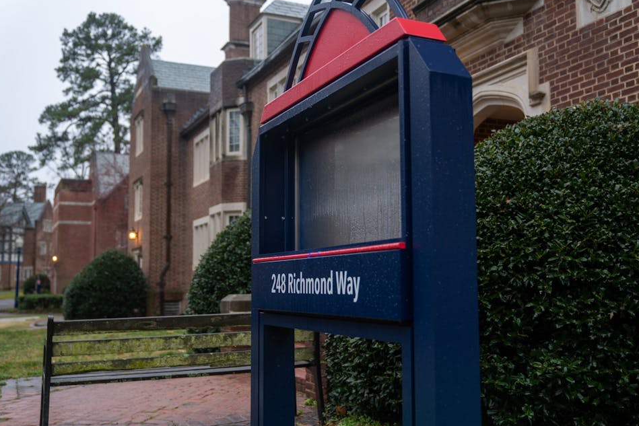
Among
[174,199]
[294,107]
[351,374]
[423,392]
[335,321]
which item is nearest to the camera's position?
[423,392]

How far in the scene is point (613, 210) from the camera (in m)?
4.06

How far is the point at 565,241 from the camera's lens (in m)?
4.08

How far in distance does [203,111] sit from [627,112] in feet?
64.0

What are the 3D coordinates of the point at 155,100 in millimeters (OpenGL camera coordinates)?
(-6388, 4372, -25191)

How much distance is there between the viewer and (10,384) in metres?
8.74

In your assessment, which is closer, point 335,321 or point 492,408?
point 335,321

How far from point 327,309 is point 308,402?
427 centimetres

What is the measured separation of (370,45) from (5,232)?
228 ft

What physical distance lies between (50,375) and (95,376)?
1.17 ft

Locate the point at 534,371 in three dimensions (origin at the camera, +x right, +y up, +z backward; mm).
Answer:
(1352, -996, -4070)

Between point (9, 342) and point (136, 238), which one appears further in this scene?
point (136, 238)

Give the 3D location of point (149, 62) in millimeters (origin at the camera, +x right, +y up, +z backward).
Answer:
(-6870, 6083, -26133)

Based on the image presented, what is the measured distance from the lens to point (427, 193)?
2.25 metres

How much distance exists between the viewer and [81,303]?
73.0ft

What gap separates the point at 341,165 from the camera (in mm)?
3178

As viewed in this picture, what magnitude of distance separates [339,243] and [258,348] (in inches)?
33.4

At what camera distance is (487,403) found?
4398mm

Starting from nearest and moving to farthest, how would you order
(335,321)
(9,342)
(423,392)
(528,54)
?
(423,392) < (335,321) < (528,54) < (9,342)

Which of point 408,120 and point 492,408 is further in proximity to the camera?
point 492,408

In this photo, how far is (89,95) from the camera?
156ft

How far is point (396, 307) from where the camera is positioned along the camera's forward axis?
7.63ft

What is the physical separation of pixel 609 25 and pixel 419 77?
5316 millimetres
